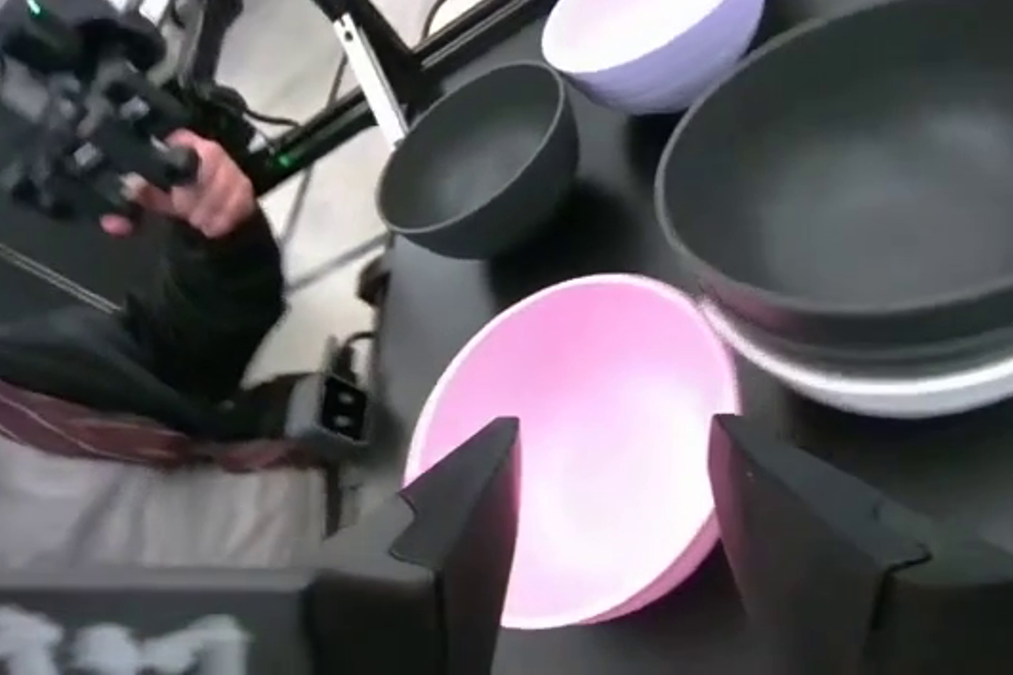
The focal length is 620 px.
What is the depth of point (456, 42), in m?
0.652
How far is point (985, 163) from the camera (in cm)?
24.0
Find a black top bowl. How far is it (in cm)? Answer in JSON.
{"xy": [481, 168], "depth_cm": 45.5}
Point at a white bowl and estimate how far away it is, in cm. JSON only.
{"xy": [943, 395], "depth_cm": 17.7}
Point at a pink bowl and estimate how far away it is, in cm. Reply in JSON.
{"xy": [599, 361], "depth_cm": 31.2}
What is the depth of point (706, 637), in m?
0.246
